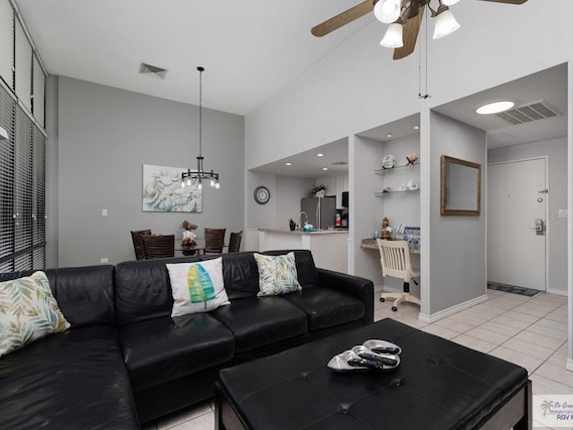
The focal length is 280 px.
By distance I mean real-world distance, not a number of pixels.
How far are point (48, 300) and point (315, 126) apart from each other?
12.9 ft

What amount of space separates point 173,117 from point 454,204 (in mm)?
5158

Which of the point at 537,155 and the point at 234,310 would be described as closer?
the point at 234,310

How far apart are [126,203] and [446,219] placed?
5.16 metres

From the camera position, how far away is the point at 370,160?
4088mm

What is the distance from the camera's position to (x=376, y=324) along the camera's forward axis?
1.82m

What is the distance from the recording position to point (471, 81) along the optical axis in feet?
8.80

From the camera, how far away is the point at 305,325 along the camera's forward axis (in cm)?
210

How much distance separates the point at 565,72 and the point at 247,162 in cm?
523

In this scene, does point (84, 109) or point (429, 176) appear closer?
point (429, 176)

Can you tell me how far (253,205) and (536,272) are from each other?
204 inches

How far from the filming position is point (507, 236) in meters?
4.75

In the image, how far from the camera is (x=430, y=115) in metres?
3.05

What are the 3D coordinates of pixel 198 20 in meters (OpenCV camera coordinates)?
(-1.04, -2.31, 3.37)

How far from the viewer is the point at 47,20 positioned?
3388mm

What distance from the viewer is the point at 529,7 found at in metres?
2.35

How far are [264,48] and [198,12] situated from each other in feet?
3.30

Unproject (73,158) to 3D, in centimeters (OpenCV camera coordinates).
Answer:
(-359, -95, 476)

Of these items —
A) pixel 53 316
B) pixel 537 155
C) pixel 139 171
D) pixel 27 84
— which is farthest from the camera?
pixel 139 171

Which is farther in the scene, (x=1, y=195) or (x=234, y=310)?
(x=1, y=195)

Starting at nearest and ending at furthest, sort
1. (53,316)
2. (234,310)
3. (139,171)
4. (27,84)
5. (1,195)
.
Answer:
(53,316)
(234,310)
(1,195)
(27,84)
(139,171)

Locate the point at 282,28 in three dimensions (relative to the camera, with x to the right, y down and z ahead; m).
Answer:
(-0.05, -2.32, 3.53)

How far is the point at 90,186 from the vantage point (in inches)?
193
